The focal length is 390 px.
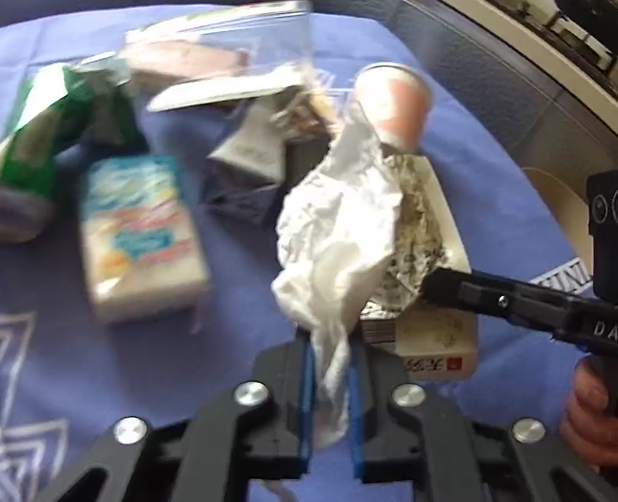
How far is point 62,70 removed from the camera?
18.4 centimetres

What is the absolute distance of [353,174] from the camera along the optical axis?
0.366 feet

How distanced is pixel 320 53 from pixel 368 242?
38.7 cm

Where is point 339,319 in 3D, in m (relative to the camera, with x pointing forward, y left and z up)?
(0.097, -0.008, -0.017)

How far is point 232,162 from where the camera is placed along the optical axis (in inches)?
8.52

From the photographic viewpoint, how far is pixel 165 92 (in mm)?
272

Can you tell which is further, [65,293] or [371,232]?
[65,293]

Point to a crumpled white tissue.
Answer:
(340, 235)

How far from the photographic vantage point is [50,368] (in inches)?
6.46

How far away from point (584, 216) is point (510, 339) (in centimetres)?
40.9

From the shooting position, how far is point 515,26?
1.816 ft

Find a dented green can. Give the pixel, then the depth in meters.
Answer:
(31, 159), 0.153 meters

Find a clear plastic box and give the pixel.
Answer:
(227, 52)

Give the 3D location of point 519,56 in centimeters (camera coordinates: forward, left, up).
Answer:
(59.3, -39.8, 36.7)

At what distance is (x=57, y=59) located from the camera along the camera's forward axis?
28.7cm

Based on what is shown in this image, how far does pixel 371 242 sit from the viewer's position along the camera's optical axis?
0.334 ft

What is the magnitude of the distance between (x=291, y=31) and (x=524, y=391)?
0.305 m

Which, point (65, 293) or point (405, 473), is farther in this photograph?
point (65, 293)

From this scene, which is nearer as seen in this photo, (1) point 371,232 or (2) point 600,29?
(1) point 371,232

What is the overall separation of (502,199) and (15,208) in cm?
41.0
